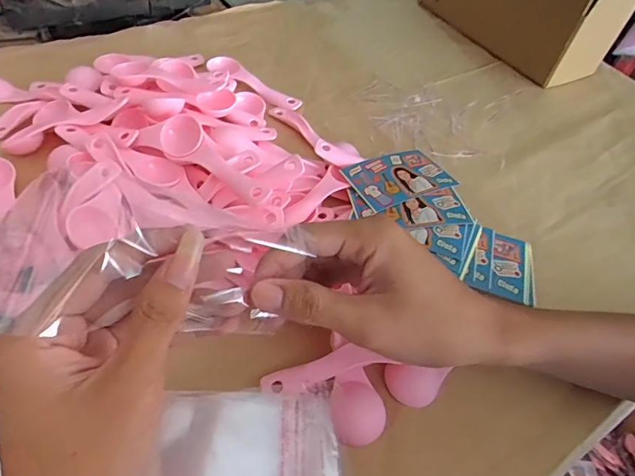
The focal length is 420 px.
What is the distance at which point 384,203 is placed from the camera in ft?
1.143

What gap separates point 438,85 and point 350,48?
0.123 m

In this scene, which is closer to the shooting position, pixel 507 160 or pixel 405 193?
pixel 405 193

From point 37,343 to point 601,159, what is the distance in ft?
1.692

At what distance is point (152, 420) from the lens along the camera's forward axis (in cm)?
16.4

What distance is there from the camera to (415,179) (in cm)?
37.0

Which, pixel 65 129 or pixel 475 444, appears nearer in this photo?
pixel 475 444

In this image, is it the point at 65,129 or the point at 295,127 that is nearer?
the point at 65,129

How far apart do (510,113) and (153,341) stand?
47.0cm

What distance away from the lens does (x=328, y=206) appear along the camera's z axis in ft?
1.228

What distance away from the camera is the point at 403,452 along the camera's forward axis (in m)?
0.262

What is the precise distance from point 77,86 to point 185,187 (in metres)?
0.162

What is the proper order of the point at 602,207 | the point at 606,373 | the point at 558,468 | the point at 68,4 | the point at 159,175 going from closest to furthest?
the point at 606,373, the point at 558,468, the point at 159,175, the point at 602,207, the point at 68,4

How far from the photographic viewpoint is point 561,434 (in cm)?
28.7

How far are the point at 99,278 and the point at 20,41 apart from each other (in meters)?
0.447

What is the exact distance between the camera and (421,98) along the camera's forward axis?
480mm

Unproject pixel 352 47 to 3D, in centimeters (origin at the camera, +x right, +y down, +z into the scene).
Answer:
(4.5, -24.5, 54.4)

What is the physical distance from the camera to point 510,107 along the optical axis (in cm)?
49.5

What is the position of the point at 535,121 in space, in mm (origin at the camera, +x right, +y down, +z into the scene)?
(243, -129, 476)

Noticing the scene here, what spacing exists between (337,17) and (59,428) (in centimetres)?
59.5

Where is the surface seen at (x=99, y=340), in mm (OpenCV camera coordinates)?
(-98, 46, 189)

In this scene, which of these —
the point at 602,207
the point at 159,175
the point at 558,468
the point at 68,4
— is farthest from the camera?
the point at 68,4

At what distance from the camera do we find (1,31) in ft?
1.531
